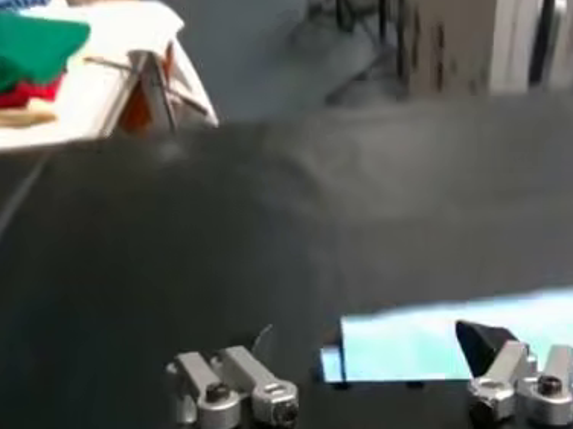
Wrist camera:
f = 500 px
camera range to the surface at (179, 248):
388 millimetres
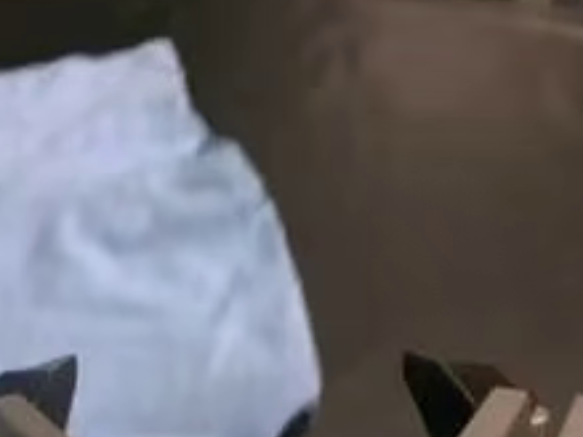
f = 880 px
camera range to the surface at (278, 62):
508 millimetres
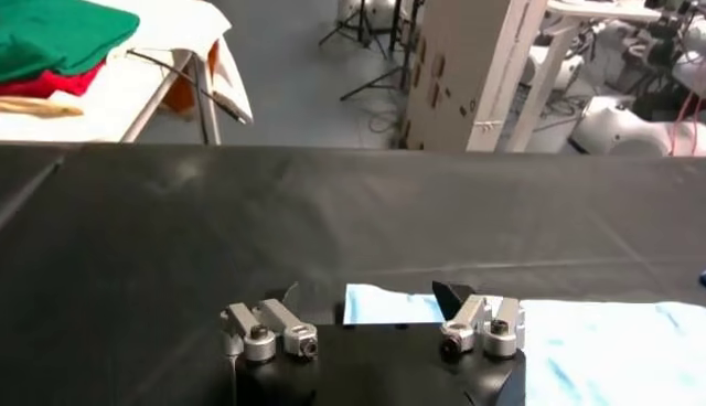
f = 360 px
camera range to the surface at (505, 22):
988 millimetres
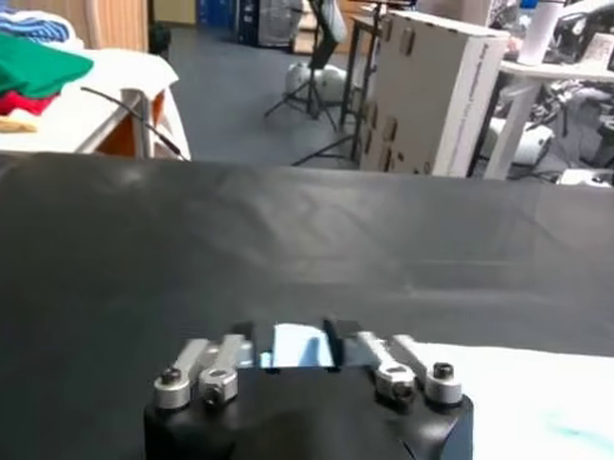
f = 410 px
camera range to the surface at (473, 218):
402 millimetres
